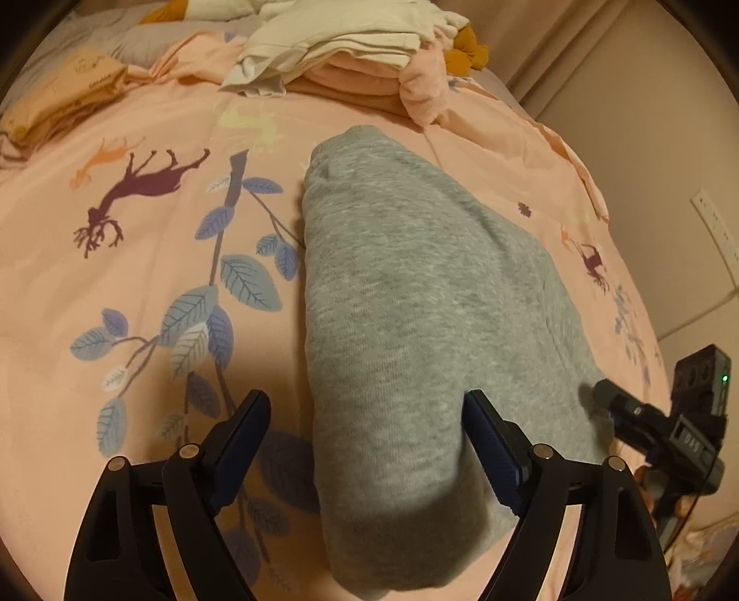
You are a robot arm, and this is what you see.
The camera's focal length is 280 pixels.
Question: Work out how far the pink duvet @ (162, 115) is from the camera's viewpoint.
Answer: About 180 mm from the camera.

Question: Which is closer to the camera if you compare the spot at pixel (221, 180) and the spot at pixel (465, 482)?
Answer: The spot at pixel (465, 482), I think.

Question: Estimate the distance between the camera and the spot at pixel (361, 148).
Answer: The camera is 147 mm from the spot at pixel (361, 148).

